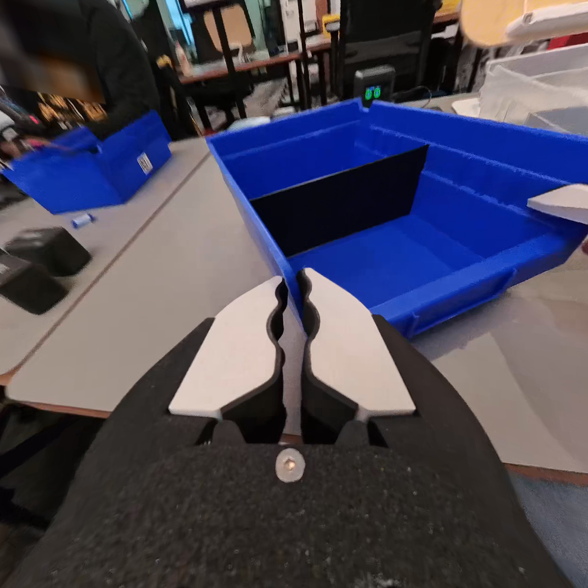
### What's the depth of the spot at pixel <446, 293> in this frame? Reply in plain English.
Somewhere near 14.0 cm.

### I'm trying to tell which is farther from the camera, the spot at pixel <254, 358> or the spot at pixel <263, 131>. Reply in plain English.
The spot at pixel <263, 131>, I'd say.

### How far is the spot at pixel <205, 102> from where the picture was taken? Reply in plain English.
That's 240.8 cm.

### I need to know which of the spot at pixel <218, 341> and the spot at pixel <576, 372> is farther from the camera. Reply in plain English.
The spot at pixel <576, 372> is farther.

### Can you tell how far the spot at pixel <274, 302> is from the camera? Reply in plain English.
10.1 cm or so.

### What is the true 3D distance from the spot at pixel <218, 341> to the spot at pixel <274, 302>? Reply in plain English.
About 2.8 cm, straight-line.

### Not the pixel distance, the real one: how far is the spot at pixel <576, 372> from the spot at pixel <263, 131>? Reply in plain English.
Approximately 36.7 cm.

